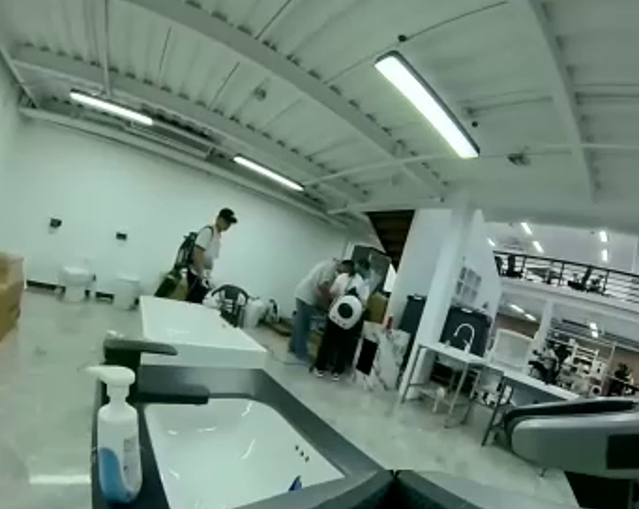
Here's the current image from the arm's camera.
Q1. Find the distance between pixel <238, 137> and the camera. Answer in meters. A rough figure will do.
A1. The camera is separated from pixel <238, 137> by 4.1 m.

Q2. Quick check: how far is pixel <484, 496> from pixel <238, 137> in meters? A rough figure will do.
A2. A straight line from pixel <484, 496> to pixel <238, 137> would be 4.6 m long.

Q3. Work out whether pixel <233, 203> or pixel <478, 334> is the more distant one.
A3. From the camera's viewpoint, the farther of pixel <233, 203> and pixel <478, 334> is pixel <233, 203>.

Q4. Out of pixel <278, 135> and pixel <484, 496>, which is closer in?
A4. In the depth comparison of pixel <278, 135> and pixel <484, 496>, the closer one is pixel <484, 496>.

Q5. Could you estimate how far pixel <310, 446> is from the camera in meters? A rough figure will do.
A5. The photo places pixel <310, 446> at a depth of 0.5 m.

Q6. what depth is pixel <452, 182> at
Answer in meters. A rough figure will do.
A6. The photo places pixel <452, 182> at a depth of 3.7 m.

